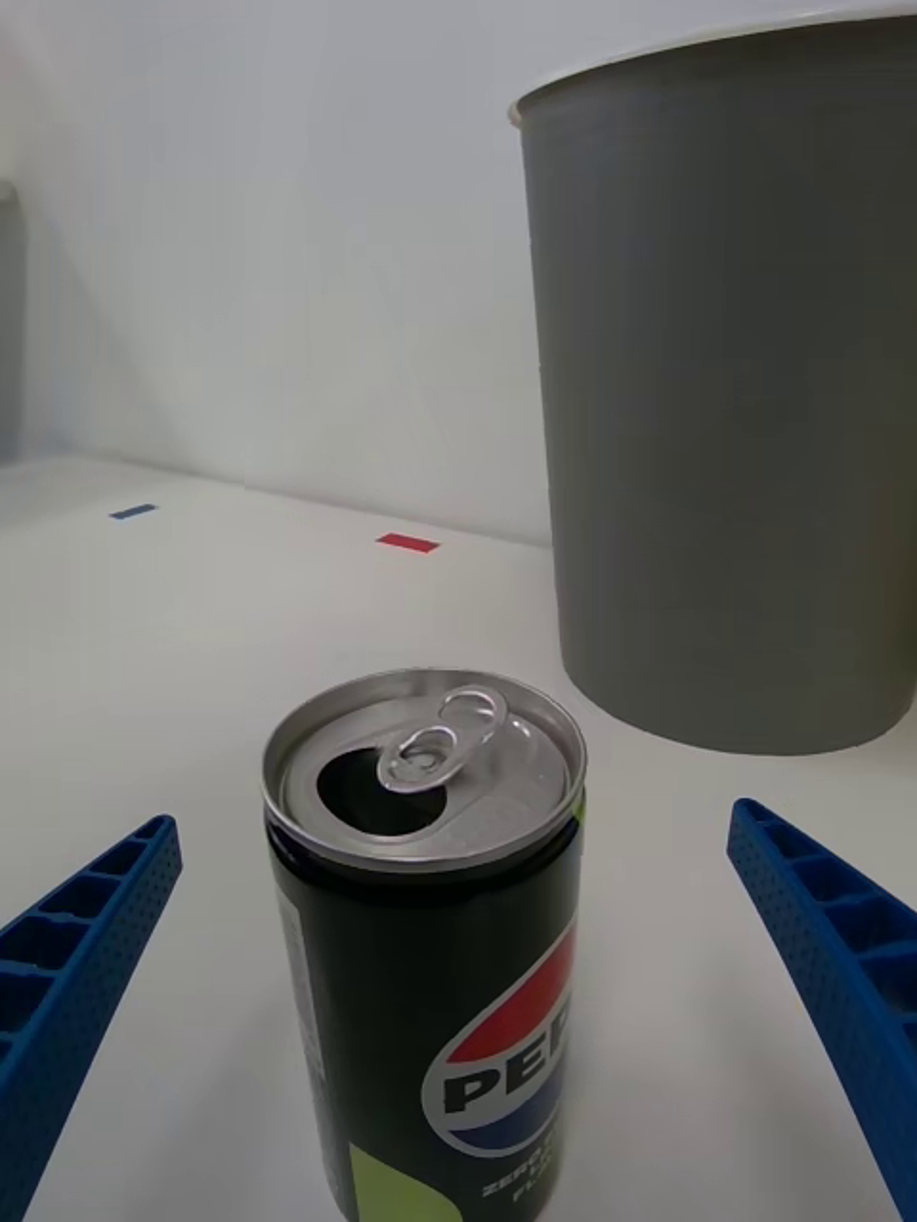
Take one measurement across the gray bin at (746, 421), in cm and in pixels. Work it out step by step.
True size ≈ 22.6 cm
Edge pixels: (715, 39), (715, 749)
Size in pixels = 749 − 39 = 710 px
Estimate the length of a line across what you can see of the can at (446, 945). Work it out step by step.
True size ≈ 4.6 cm
Edge pixels: (285, 945), (574, 945)
Size in pixels = 574 − 285 = 289 px
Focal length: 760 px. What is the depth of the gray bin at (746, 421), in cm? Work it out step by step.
Depth = focal length × true size / size in pixels = 760 × 22.6 / 710 = 24.2 cm
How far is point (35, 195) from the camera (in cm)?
70.5
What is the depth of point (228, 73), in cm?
53.0
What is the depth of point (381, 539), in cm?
53.2
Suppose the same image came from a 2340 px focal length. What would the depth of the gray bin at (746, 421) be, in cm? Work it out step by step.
Depth = focal length × true size / size in pixels = 2340 × 22.6 / 710 = 74.5 cm
